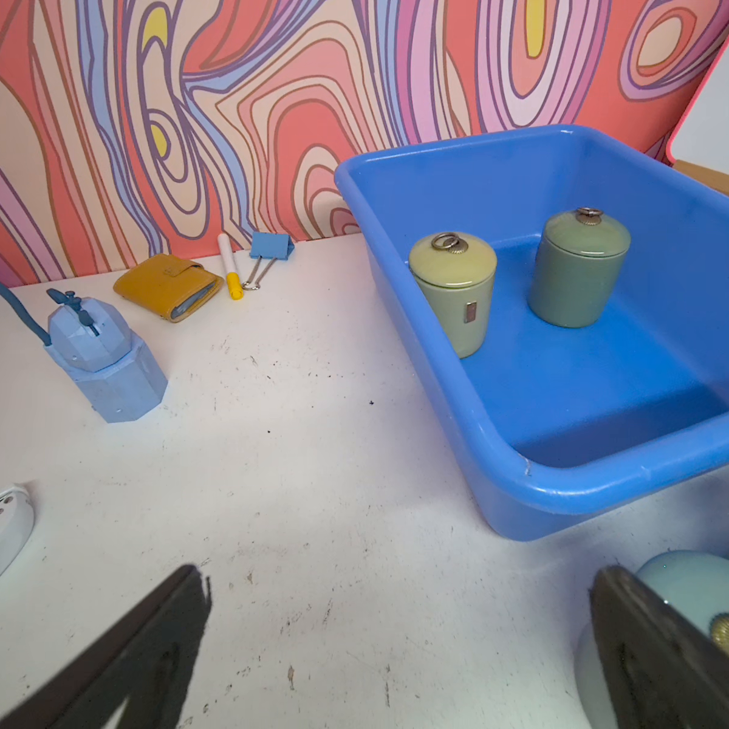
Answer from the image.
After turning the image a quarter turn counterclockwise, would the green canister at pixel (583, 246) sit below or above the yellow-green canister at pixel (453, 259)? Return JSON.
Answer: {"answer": "above"}
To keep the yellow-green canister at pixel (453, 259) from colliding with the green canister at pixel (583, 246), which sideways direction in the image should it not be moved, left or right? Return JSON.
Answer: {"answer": "right"}
